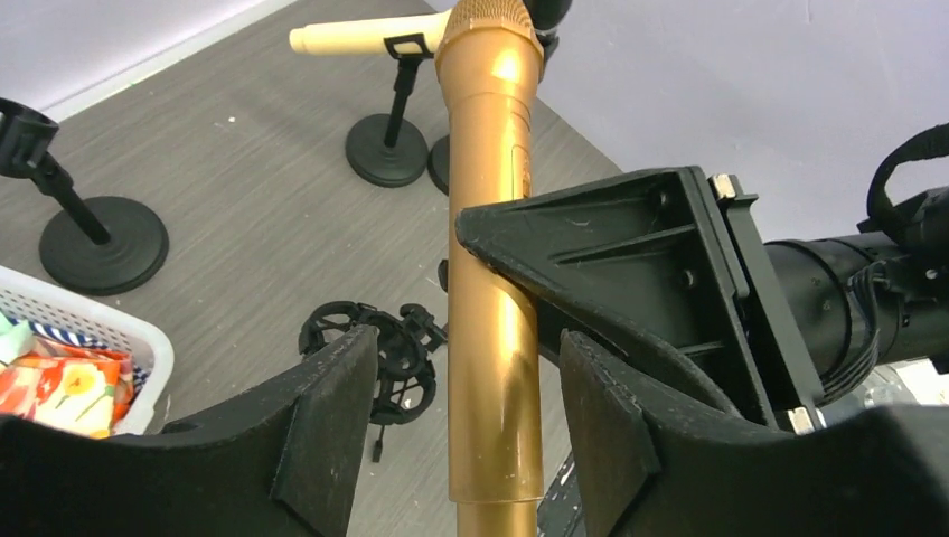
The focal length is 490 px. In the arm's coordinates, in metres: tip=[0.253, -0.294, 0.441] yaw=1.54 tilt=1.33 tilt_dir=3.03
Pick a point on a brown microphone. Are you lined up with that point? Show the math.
Brown microphone: pixel (489, 58)
Going straight down, the gripper lands at: (449, 347)
Error right in the picture ~ 0.008 m
Error up in the picture ~ 0.115 m
Picture right, in the arm's axes = (cos(yaw), sin(yaw)) = (cos(1.54), sin(1.54)) = (0.031, 1.000)
Picture up, in the arm's axes = (-sin(yaw), cos(yaw)) = (-1.000, 0.031)
Move = error right * picture right + error up * picture up = 0.008 * (0.031, 1.000) + 0.115 * (-1.000, 0.031) = (-0.115, 0.012) m
Goal = tip + move = (0.253, -0.294) + (-0.115, 0.012) = (0.138, -0.282) m
Length of the move = sqrt((-0.115)**2 + 0.012**2) = 0.116 m
Lined up (within 0.02 m)? 0.116 >= 0.02, so no
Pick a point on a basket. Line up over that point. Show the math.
Basket: pixel (34, 301)
Going straight down, the gripper lands at: (449, 347)
Error right in the picture ~ -0.279 m
Error up in the picture ~ 0.101 m
Picture right, in the arm's axes = (cos(yaw), sin(yaw)) = (cos(1.54), sin(1.54)) = (0.031, 1.000)
Picture up, in the arm's axes = (-sin(yaw), cos(yaw)) = (-1.000, 0.031)
Move = error right * picture right + error up * picture up = -0.279 * (0.031, 1.000) + 0.101 * (-1.000, 0.031) = (-0.110, -0.276) m
Goal = tip + move = (0.253, -0.294) + (-0.110, -0.276) = (0.143, -0.570) m
Length of the move = sqrt((-0.110)**2 + (-0.276)**2) = 0.297 m
Already lined up (within 0.02 m)? 0.297 >= 0.02, so no
